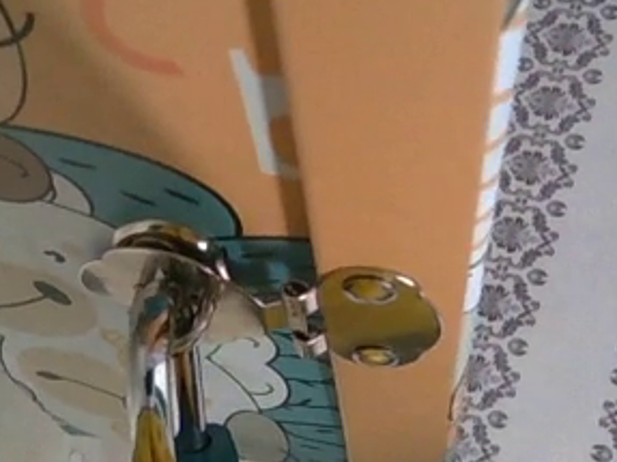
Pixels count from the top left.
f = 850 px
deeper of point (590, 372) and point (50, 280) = point (590, 372)
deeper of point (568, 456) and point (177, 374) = point (568, 456)
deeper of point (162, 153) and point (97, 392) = point (97, 392)
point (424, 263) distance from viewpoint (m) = 0.08
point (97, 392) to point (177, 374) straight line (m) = 0.05
